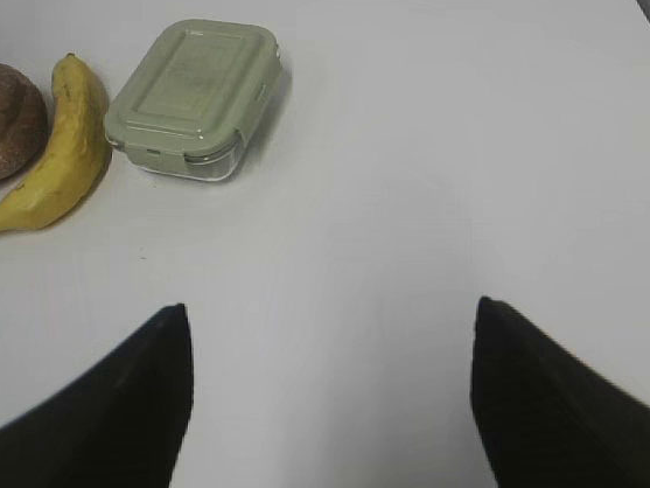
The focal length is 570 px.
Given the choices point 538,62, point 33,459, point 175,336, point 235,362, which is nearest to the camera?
point 33,459

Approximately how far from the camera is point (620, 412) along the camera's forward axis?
7.9cm

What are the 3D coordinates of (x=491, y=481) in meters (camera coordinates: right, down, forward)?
(0.090, 0.128, 0.315)

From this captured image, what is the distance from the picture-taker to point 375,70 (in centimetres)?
49.8

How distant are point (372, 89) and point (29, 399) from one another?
1.122 ft

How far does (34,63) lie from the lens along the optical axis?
54.6cm

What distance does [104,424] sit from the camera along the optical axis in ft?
0.26

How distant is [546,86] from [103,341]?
38.9cm

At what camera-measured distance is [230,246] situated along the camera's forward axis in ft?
1.36

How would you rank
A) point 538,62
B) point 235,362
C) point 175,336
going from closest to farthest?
1. point 175,336
2. point 235,362
3. point 538,62

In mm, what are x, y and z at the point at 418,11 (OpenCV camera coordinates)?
(89, -221, 536)

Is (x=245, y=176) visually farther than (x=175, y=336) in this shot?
Yes

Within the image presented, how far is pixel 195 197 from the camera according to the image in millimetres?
441

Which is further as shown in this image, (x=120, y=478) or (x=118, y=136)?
(x=118, y=136)

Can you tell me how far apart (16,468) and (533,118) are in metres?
0.45

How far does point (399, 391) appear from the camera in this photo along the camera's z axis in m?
0.35

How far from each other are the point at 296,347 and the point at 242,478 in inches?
3.19

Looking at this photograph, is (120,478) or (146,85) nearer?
(120,478)

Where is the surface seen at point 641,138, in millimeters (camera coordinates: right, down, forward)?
(239, -80, 428)

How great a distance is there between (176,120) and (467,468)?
0.953ft

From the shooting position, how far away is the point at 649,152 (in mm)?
421

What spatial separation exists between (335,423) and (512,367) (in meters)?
0.26

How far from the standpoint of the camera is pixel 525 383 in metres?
0.09
